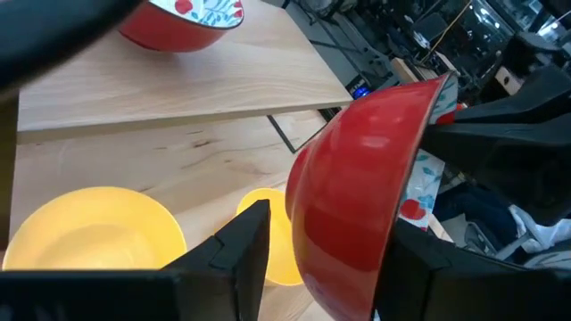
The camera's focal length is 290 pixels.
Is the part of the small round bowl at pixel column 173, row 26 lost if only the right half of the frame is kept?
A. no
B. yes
B. yes
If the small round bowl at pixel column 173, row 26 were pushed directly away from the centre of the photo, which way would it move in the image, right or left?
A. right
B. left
B. left
